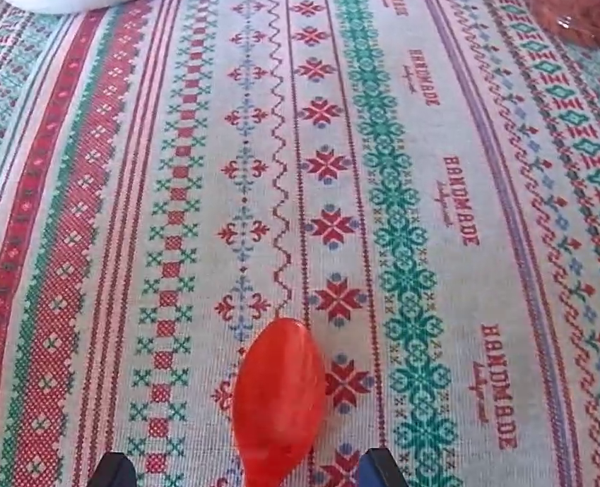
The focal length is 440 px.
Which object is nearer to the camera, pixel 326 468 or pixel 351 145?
pixel 326 468

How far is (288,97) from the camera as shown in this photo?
0.22 metres

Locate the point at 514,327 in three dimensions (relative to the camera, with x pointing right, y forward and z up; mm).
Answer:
(71, 160, -25)

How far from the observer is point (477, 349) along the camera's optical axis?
0.512 ft

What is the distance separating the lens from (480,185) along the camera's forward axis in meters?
0.19

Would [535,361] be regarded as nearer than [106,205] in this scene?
Yes

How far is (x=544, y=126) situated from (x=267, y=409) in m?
0.17

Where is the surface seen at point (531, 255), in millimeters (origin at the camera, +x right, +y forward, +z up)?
(84, 175, -2)

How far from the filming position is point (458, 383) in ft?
0.49

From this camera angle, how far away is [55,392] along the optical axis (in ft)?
0.51

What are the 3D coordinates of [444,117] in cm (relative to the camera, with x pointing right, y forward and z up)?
(6.2, 21.4, 5.5)

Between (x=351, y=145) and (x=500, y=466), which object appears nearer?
(x=500, y=466)

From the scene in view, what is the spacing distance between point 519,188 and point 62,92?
221 mm

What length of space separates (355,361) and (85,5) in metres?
0.26

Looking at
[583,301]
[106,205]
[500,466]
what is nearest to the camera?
[500,466]

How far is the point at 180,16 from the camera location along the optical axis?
0.27 metres

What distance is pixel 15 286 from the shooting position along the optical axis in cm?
17.8

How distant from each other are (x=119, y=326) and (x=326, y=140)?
108 millimetres

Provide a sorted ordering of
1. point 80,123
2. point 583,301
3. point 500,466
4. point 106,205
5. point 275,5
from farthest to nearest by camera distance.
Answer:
point 275,5, point 80,123, point 106,205, point 583,301, point 500,466

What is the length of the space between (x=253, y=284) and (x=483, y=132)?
11.8 cm

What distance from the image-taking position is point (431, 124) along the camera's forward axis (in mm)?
212

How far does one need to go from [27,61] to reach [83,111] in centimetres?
7.7

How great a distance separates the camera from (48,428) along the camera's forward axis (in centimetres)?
14.7
